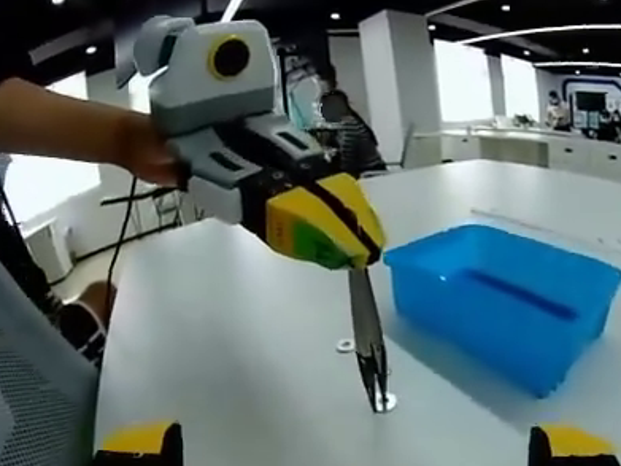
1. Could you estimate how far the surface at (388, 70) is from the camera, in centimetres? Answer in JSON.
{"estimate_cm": 400.5}
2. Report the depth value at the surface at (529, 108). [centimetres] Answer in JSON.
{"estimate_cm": 528.5}
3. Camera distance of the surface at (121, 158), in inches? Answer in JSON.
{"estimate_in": 8.8}
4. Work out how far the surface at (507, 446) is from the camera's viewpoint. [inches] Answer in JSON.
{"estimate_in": 5.0}
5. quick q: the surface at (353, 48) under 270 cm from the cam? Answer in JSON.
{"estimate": false}
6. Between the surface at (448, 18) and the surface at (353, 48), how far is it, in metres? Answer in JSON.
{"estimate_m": 1.546}
